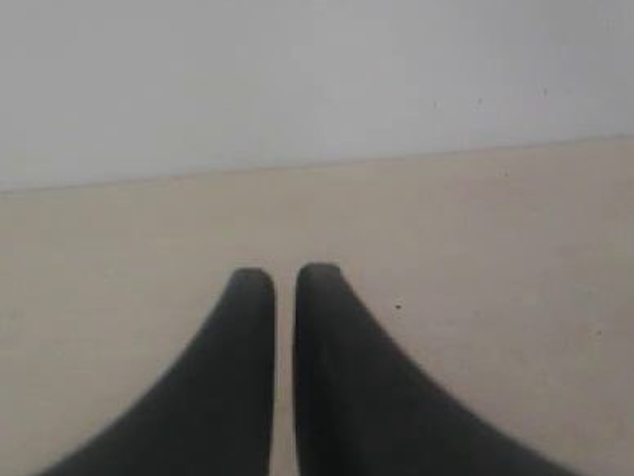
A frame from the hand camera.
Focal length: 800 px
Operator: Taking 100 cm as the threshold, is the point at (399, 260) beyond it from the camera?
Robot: No
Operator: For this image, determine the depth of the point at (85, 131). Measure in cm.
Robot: 72.3
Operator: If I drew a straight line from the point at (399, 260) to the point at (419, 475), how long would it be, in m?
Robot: 0.504
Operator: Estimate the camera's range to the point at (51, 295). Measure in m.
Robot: 0.578
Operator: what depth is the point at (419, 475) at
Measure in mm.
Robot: 65
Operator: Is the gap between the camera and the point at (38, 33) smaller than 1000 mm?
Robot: Yes
